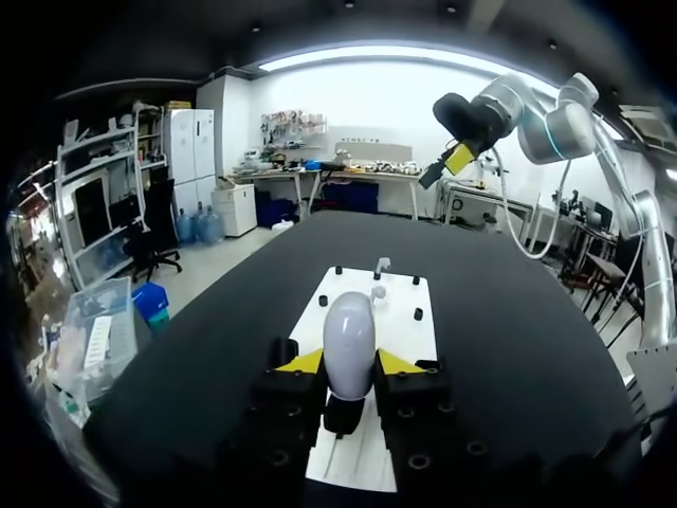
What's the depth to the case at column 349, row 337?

8.5 centimeters

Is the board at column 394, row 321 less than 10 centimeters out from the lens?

no

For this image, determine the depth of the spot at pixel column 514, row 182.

229.8 centimeters

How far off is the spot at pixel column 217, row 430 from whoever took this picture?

12.6 centimeters

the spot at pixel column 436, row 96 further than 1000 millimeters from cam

yes

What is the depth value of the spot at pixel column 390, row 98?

237.5 centimeters

